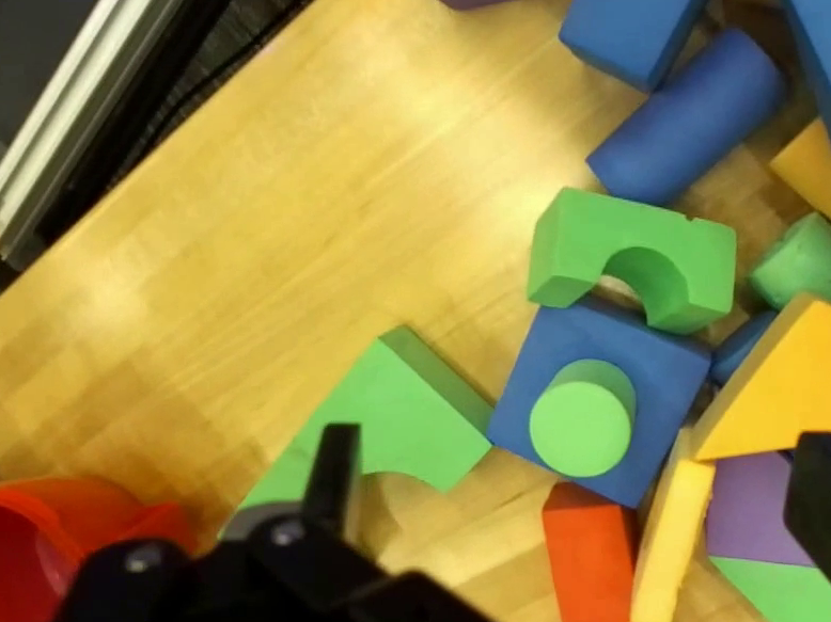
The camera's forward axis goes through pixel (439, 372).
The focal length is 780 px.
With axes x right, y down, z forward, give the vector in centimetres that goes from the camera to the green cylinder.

(5.6, 2.1, 29.9)

